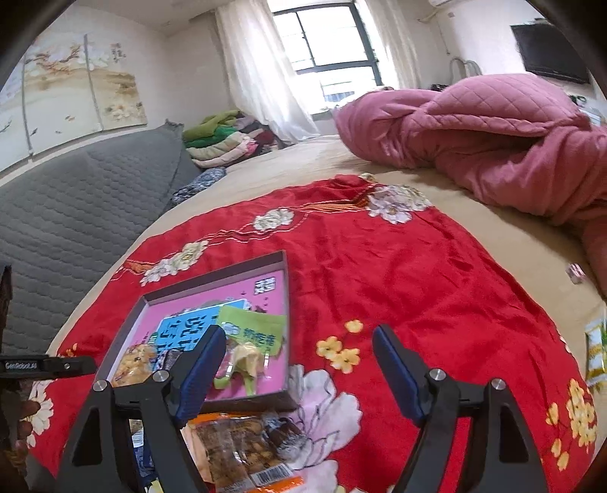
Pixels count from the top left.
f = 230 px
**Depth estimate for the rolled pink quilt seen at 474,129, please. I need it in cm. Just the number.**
32.0

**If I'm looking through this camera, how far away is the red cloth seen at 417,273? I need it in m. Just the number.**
0.266

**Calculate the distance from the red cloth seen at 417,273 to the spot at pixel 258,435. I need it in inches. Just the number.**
9.8

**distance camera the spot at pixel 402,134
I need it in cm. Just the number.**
54.2

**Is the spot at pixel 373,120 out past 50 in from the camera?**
no

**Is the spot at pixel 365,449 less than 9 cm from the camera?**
no

